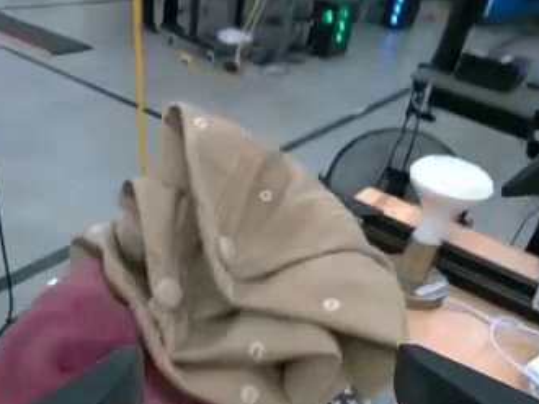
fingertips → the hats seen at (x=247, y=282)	16.0 centimetres
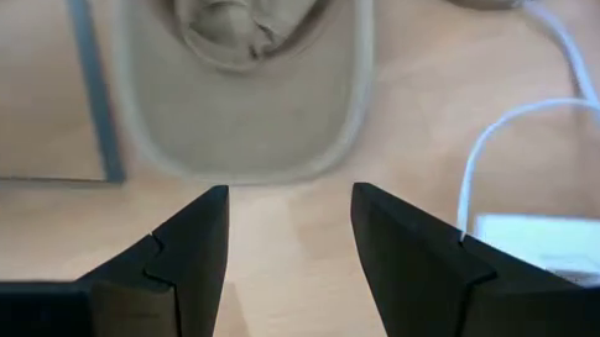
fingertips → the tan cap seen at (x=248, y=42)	19.3 centimetres
